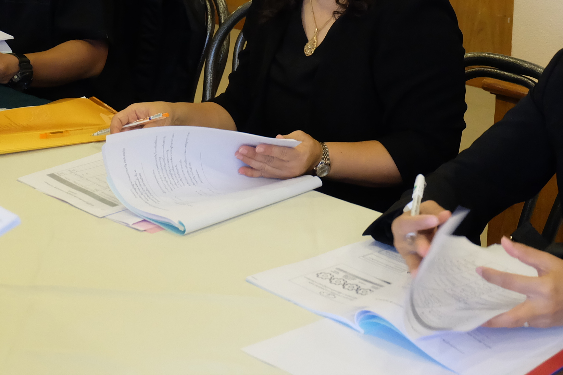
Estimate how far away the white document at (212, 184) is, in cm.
201.8
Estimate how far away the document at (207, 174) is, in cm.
201.8
